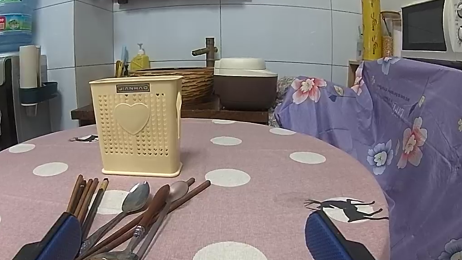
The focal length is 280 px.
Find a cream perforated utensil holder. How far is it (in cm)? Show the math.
Pixel: (137, 109)
Edges: (97, 126), (180, 126)
Apparent size = 180 − 97 = 83 px
Physical size ≈ 13.5 cm
Distance = focal length × physical size ÷ apparent size = 280 × 13.5 ÷ 83 = 45.5 cm
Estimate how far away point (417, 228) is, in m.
0.543
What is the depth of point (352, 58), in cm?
128.6
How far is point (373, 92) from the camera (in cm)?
100.1
